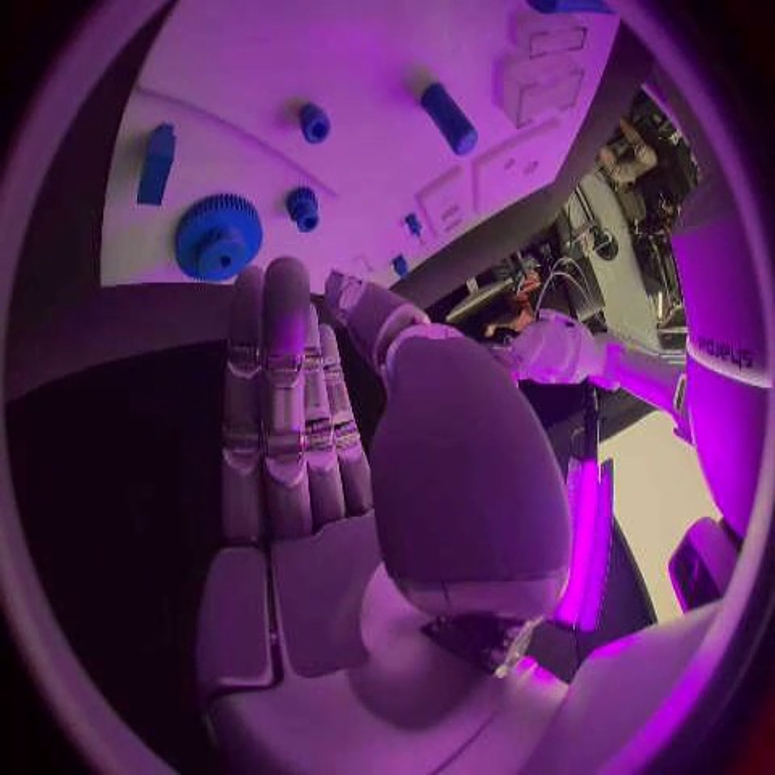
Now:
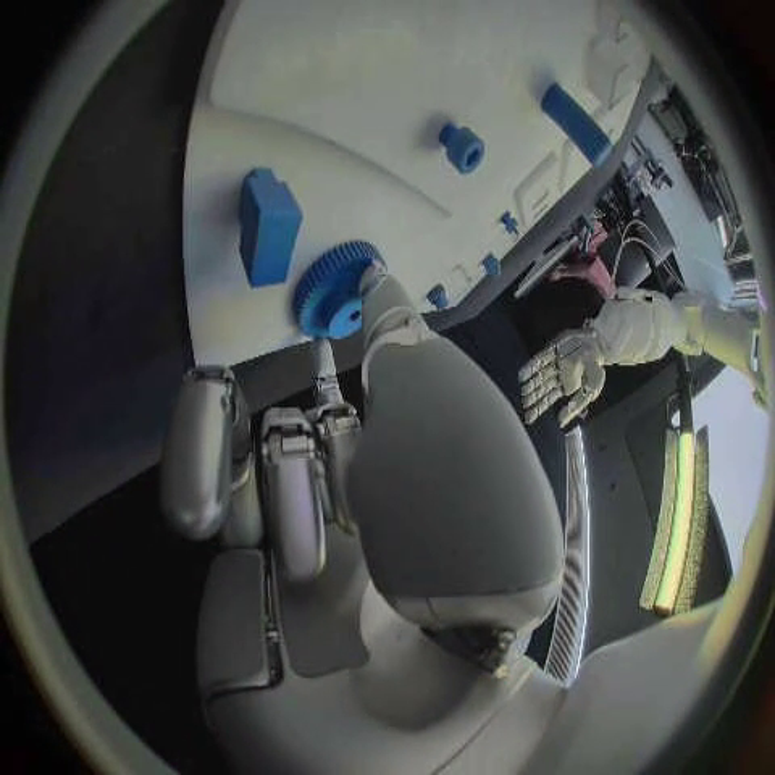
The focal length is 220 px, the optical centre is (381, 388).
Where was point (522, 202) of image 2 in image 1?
[426, 206]
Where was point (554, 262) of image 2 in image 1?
[488, 296]
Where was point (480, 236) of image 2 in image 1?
[385, 233]
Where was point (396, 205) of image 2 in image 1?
[271, 169]
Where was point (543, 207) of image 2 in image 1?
[455, 221]
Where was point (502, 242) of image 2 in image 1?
[413, 247]
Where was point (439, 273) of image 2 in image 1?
[340, 259]
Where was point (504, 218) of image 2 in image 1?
[409, 220]
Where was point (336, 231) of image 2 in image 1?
[213, 182]
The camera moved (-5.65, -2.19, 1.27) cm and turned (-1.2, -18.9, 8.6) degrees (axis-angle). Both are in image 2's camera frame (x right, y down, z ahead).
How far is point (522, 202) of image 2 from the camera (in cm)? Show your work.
Match in image 1: (426, 206)
Lens distortion: too large to triangulate
Depth by eye ≈ 16.5 cm
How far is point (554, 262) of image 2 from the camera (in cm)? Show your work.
Match in image 1: (488, 296)
Lens distortion: too large to triangulate
Depth by eye ≈ 113.1 cm
